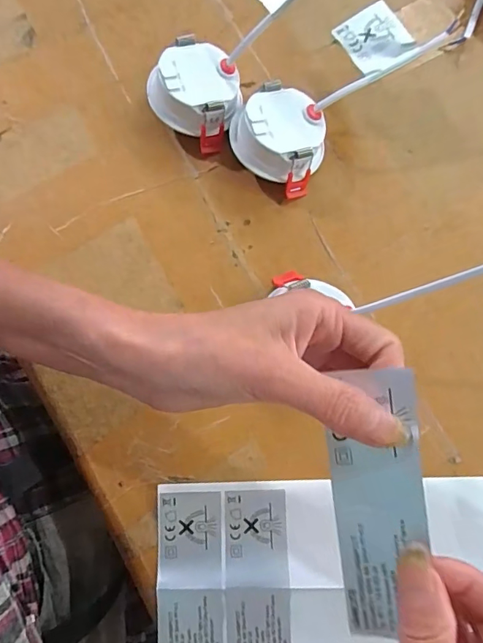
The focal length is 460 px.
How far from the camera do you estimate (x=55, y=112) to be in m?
0.37

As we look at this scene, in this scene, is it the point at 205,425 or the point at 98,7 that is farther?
the point at 98,7

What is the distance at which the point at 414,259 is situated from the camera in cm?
35.6

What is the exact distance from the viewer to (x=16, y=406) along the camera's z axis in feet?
1.14

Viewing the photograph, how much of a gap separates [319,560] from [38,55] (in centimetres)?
43.7

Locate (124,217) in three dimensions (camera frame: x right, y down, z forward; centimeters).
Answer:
(-8.9, -7.7, 35.0)

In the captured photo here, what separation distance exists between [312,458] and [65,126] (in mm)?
315

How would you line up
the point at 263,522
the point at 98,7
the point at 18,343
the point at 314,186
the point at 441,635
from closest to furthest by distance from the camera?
the point at 441,635 < the point at 18,343 < the point at 263,522 < the point at 314,186 < the point at 98,7

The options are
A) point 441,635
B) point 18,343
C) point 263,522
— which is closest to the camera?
point 441,635

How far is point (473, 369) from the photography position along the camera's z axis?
13.06 inches

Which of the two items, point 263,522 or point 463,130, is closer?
point 263,522

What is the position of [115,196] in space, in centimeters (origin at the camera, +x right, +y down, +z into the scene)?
(-9.6, -9.3, 35.4)

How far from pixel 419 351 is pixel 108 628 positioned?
1.058ft

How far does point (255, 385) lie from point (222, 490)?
0.15 m

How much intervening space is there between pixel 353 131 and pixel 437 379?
199mm

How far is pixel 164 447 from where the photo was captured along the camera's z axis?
0.31m

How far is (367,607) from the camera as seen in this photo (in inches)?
7.97

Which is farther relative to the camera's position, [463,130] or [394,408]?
[463,130]

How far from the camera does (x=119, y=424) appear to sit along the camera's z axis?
12.22 inches

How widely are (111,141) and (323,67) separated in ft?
0.59

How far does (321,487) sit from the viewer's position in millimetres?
302

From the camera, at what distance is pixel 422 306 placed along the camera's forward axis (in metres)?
0.34

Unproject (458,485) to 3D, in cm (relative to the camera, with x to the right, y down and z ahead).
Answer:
(14.4, 11.0, 31.0)
